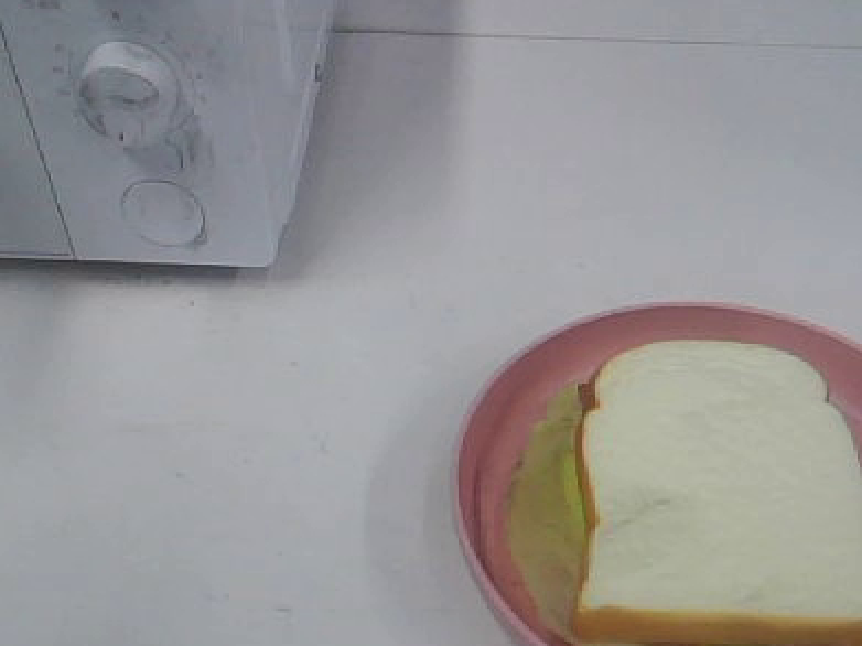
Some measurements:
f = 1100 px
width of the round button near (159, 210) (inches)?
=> 1.4 inches
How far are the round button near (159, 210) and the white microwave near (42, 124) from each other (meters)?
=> 0.057 meters
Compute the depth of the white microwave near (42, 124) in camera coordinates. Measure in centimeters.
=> 46.1 centimeters
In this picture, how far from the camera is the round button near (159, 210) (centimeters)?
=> 49.3 centimeters
